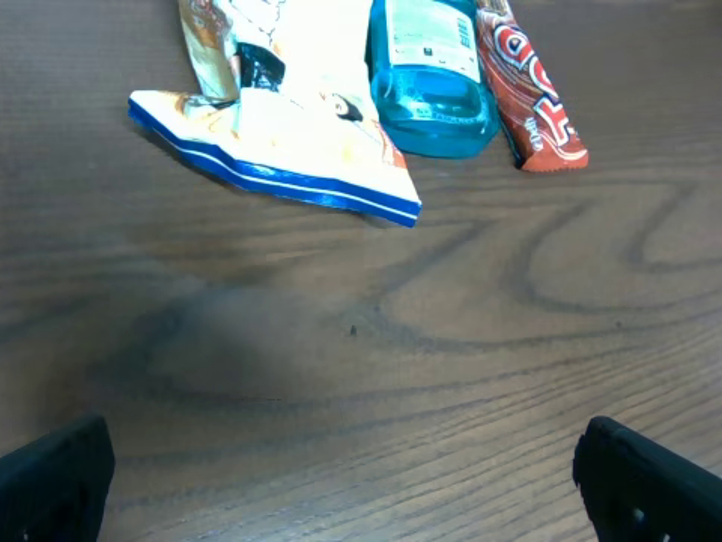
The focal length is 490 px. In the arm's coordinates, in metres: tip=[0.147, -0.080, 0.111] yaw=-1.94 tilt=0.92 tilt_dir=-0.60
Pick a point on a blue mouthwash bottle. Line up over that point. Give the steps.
Blue mouthwash bottle: pixel (433, 98)
Going straight down, the gripper lands at: (255, 472)
Error right in the picture ≈ 0.078 m
Error up in the picture ≈ 0.192 m
Picture right, in the arm's axes = (cos(yaw), sin(yaw)) = (cos(-1.94), sin(-1.94)) = (-0.361, -0.933)
Picture up, in the arm's axes = (-sin(yaw), cos(yaw)) = (0.933, -0.361)
Move = error right * picture right + error up * picture up = 0.078 * (-0.361, -0.933) + 0.192 * (0.933, -0.361) = (0.151, -0.142) m
Target = tip + move = (0.147, -0.080) + (0.151, -0.142) = (0.298, -0.222) m
Length of the move = sqrt(0.151^2 + (-0.142)^2) = 0.207 m
Lined up already (within 0.02 m)? 0.207 >= 0.02, so no
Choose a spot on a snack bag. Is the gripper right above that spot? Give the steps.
Snack bag: pixel (276, 128)
Going straight down, the gripper lands at: (255, 472)
Error right in the picture ≈ -0.009 m, after correcting for the viewing angle (in raw pixels, the point is right of the landing spot)
Error up in the picture ≈ 0.141 m
Picture right, in the arm's axes = (cos(yaw), sin(yaw)) = (cos(-1.94), sin(-1.94)) = (-0.361, -0.933)
Picture up, in the arm's axes = (-sin(yaw), cos(yaw)) = (0.933, -0.361)
Move = error right * picture right + error up * picture up = -0.009 * (-0.361, -0.933) + 0.141 * (0.933, -0.361) = (0.135, -0.043) m
Target = tip + move = (0.147, -0.080) + (0.135, -0.043) = (0.282, -0.123) m
Length of the move = sqrt(0.135^2 + (-0.043)^2) = 0.142 m
Lined up (within 0.02 m)? 0.142 >= 0.02, so no
